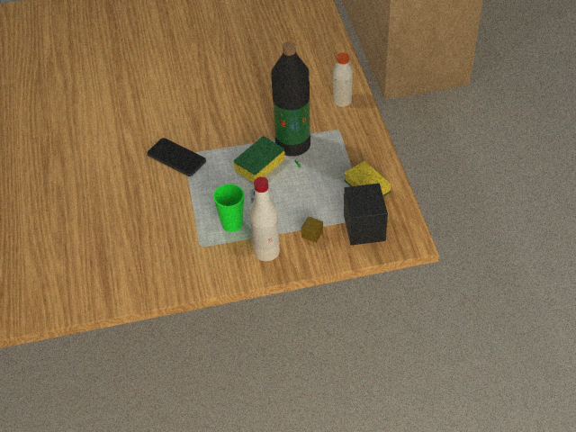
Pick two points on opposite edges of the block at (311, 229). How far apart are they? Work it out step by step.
Real size ≈ 5.1 cm
Endpoints: (308, 239), (316, 219)
Apparent size = sqrt((316 - 308)^2 + (239 - 219)^2) = 22 px
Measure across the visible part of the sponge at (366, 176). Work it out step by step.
Real size ≈ 10.5 cm
Endpoints: (347, 170), (389, 183)
Apparent size = sqrt((389 - 347)^2 + (183 - 170)^2) = 44 px
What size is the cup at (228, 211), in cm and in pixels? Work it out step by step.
Real size ≈ 11.1 cm
Endpoints: (228, 184), (228, 231)
Apparent size = 231 - 184 = 47 px
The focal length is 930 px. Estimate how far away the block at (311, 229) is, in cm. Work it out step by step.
Depth = focal length * real size / apparent size = 930 * 5.1 / 22 = 215.6 cm
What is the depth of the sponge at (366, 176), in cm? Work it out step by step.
Depth = focal length * real size / apparent size = 930 * 10.5 / 44 = 221.9 cm
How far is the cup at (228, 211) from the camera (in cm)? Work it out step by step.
Depth = focal length * real size / apparent size = 930 * 11.1 / 47 = 219.6 cm
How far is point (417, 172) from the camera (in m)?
3.470
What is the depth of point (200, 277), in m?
2.070
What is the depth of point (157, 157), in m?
2.301
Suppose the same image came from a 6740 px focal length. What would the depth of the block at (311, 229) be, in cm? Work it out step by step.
Depth = focal length * real size / apparent size = 6740 * 5.1 / 22 = 1562.5 cm
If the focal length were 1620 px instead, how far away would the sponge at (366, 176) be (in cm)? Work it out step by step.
Depth = focal length * real size / apparent size = 1620 * 10.5 / 44 = 386.6 cm
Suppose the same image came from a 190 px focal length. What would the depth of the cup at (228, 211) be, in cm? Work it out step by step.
Depth = focal length * real size / apparent size = 190 * 11.1 / 47 = 44.9 cm
